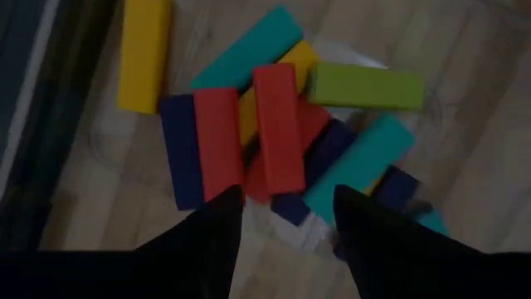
> If fog creeps into the image from the bottom edge, which of the yellow block at (148, 12) or the blue block at (177, 113) is swallowed first?
the blue block
> Gripper shoves the yellow block at (148, 12) sideways, camera view: which way does it go, left or right?
left
> If a hook dragged the yellow block at (148, 12) horizontally until it lined up with the picture's centre, would it move right or left?
right
> To push the blue block at (177, 113) away from the gripper, which side of it should your hand go on, right or left, as seen from the camera?
right
